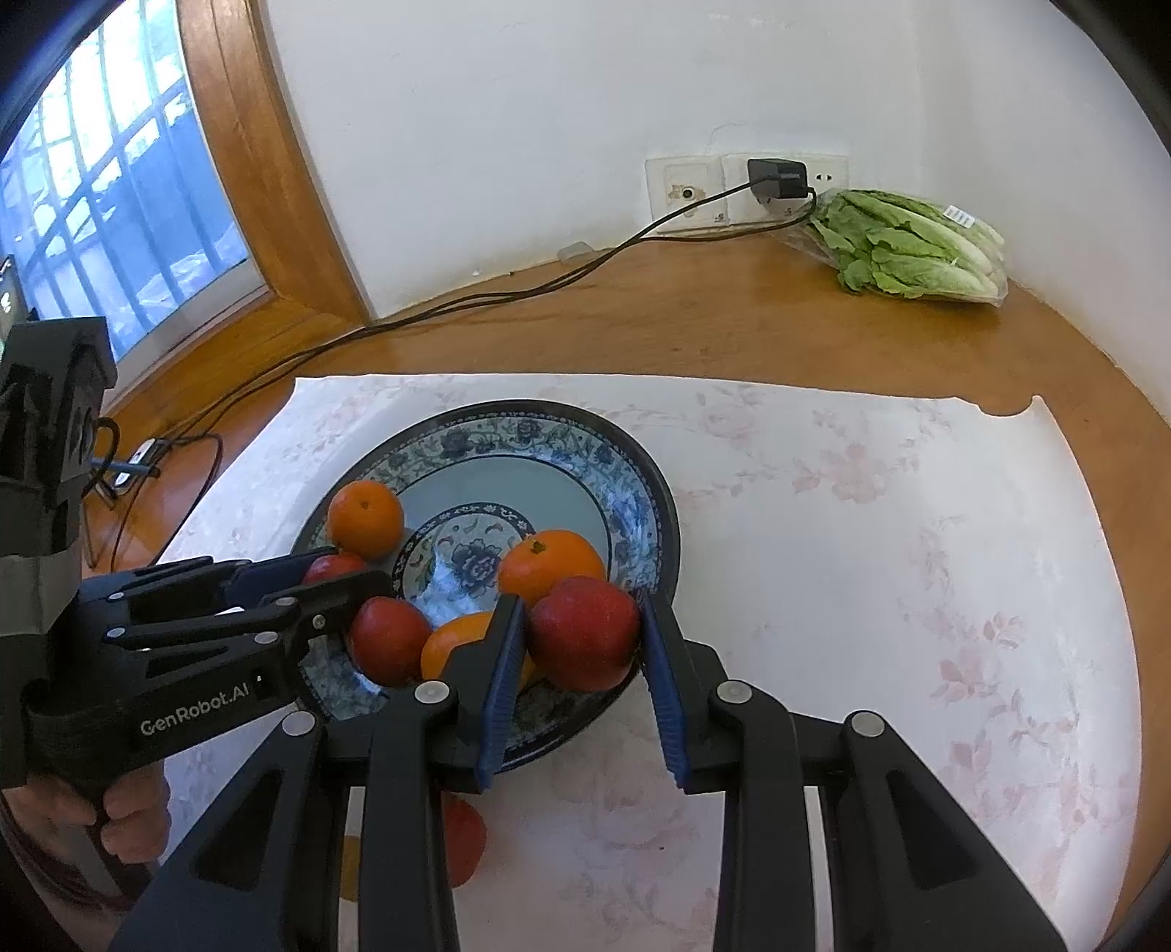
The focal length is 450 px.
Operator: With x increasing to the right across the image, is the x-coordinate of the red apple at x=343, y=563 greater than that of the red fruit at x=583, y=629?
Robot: No
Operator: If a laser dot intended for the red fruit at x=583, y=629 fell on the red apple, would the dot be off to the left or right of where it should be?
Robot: Left
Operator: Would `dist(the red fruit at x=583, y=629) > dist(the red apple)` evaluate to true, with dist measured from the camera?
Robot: No
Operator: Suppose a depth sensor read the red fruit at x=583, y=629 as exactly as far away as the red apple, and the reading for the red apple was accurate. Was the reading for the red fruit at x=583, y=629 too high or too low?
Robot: Too high
